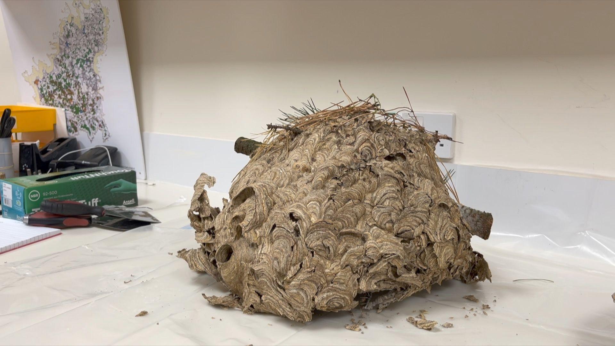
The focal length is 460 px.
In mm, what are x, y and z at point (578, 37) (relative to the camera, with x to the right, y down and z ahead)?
(610, -305, 1045)

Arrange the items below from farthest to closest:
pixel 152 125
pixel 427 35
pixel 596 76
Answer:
1. pixel 152 125
2. pixel 427 35
3. pixel 596 76

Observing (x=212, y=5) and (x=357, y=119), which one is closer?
(x=357, y=119)

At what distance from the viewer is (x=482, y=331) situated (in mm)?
755

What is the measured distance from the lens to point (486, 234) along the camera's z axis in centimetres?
88

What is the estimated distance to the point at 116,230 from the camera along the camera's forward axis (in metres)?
1.31

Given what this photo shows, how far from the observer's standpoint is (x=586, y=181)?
3.53ft

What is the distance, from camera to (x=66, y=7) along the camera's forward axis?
2.08 meters

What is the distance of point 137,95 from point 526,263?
1613mm

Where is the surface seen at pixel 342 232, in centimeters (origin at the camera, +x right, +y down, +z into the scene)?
(6, 10, 76)

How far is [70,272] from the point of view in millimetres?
1004

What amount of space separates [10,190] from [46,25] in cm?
120

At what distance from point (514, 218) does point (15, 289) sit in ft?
3.77

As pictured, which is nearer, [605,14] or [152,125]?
[605,14]

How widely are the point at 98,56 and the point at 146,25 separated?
287mm

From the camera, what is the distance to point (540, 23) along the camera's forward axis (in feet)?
3.56

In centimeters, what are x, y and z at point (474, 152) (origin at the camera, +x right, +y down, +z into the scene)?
(44, -5, 123)

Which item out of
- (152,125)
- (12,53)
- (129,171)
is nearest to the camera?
(129,171)

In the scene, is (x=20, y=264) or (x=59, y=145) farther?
(x=59, y=145)

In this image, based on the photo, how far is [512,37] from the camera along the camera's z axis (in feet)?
3.68

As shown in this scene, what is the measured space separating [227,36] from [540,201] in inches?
44.4

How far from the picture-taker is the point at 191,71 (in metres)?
1.77

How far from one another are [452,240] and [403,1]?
2.38 ft
